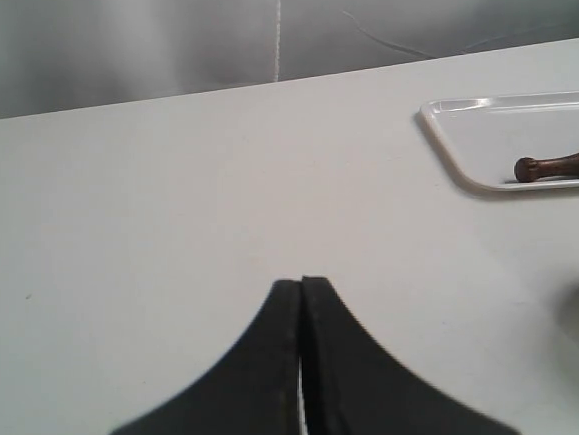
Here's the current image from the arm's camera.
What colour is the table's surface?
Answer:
The table's surface is white.
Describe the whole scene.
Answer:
A mostly bare, pale table fills the view, with a shallow light tray at the upper right holding a dark brown object with a rounded end. A dark pointed gripper part reaches in from the bottom, and part of a grey object shows at the right edge. Behind the table is a plain, blurry grey background.
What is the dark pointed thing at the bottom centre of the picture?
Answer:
It looks like part of the gripper that the camera is mounted on.
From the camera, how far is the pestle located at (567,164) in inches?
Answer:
16.1
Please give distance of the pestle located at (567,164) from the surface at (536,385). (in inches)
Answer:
8.0
